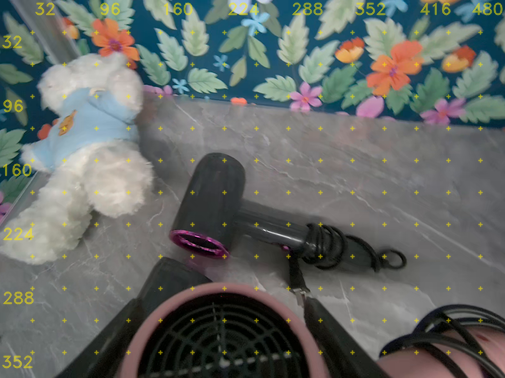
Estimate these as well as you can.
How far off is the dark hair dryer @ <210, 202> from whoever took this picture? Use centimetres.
Around 23.8 centimetres
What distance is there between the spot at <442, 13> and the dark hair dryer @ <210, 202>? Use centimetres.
Around 38.4 centimetres
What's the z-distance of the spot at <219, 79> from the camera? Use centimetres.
Around 40.8 centimetres
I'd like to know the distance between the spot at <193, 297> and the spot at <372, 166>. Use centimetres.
Around 37.6 centimetres
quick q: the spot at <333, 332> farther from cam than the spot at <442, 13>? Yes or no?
No
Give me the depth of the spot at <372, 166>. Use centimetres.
Around 37.6 centimetres
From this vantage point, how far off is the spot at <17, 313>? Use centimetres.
Around 21.8 centimetres
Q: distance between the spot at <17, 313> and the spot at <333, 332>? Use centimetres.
Around 35.2 centimetres
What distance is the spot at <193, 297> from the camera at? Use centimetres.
Around 7.7 centimetres
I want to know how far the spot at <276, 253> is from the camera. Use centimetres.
Around 28.6 centimetres
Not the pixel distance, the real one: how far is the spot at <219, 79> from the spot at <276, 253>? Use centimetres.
Around 32.2 centimetres
